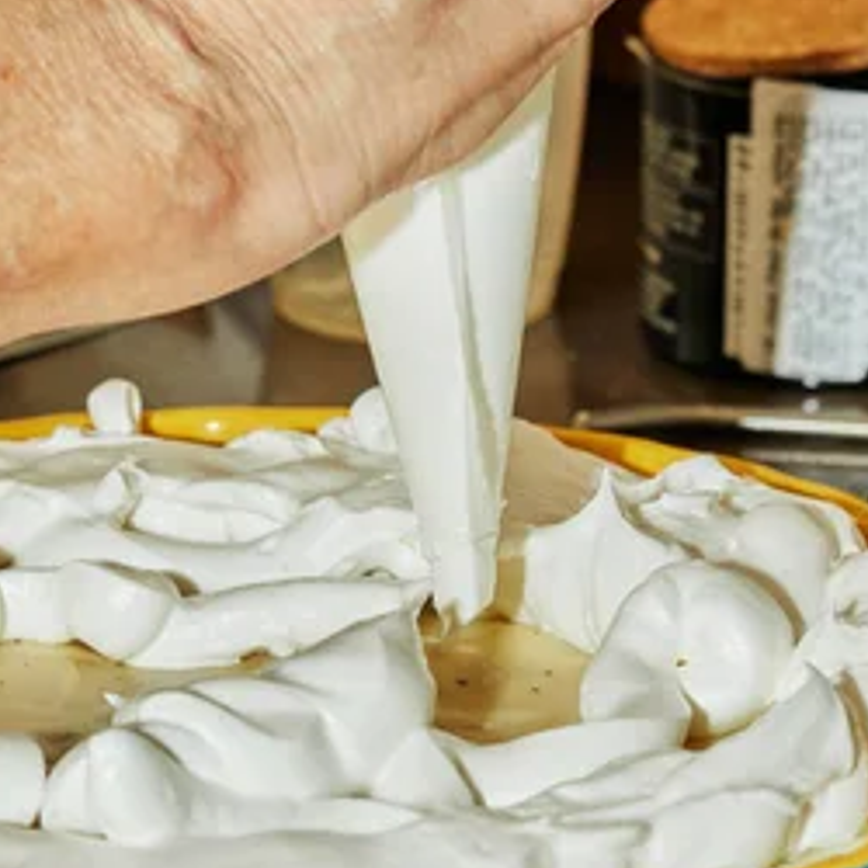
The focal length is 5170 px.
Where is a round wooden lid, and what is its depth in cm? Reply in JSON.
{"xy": [835, 5], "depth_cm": 122.0}
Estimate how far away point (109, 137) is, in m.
0.85
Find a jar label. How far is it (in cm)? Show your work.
Location: (810, 237)
Endpoints: (807, 383), (814, 88)
Size in pixels = sqrt((814 - 807)^2 + (383 - 88)^2) = 295 px
Actual size ≈ 6.9 cm
Distance = focal length * actual size / size in pixels = 5170 * 6.9 / 295 = 120.9 cm
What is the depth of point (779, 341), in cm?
122.3
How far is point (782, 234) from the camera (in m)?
1.20
